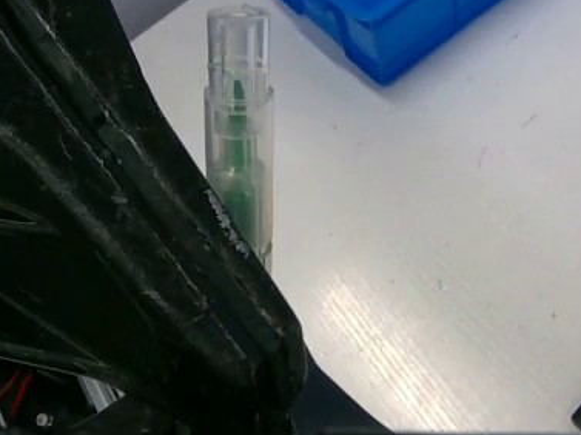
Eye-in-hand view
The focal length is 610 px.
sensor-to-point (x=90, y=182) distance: 8 centimetres
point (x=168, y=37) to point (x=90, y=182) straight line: 61 centimetres
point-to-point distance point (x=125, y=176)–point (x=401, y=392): 36 centimetres
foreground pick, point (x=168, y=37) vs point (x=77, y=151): point (x=77, y=151)
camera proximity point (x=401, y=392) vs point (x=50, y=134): point (x=50, y=134)
